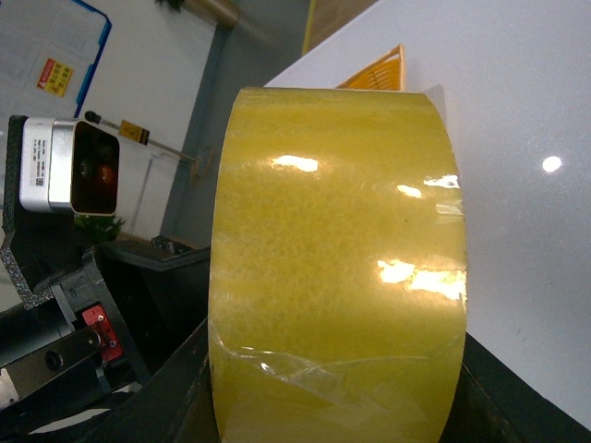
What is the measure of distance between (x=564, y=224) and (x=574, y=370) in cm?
12.4

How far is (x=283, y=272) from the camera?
2.64 inches

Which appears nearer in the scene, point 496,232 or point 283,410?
point 283,410

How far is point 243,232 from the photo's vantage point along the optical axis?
0.224 feet

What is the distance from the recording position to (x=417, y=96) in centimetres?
8.7

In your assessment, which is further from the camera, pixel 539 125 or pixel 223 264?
pixel 539 125

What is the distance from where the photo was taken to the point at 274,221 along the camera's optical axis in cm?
6.9

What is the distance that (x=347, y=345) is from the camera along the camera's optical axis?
0.217 ft

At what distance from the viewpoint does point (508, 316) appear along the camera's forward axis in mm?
340

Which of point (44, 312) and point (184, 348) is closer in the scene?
point (184, 348)

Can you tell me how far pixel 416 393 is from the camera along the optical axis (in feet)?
0.224

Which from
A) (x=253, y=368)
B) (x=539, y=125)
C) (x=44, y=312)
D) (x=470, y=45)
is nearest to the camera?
(x=253, y=368)

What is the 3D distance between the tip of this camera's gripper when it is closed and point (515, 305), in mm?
312

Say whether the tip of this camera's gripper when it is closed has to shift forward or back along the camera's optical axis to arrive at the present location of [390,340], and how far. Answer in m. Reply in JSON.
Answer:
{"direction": "back", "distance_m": 0.034}

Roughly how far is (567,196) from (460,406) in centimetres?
34.7

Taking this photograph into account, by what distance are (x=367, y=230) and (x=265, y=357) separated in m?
0.030

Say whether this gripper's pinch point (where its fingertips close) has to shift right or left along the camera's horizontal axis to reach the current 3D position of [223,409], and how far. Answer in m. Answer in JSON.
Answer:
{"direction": "left", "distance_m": 0.022}

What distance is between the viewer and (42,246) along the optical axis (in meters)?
0.140

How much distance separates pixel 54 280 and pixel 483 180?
1.326 feet

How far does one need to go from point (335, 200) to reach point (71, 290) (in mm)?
105

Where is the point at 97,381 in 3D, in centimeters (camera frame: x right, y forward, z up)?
(-7.1, 13.0, -5.6)

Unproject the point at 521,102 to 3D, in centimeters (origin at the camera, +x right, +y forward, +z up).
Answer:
(24.4, 39.4, 13.3)

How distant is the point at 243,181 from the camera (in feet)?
0.232

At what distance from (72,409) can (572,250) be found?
0.376 m

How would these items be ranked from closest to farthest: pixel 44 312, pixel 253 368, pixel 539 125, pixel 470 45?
pixel 253 368
pixel 44 312
pixel 539 125
pixel 470 45

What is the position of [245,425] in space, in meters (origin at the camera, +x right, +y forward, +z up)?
(-0.010, 0.071, -0.039)

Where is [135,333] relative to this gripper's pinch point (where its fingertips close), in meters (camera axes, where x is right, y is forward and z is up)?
(-0.063, 0.024, -0.014)
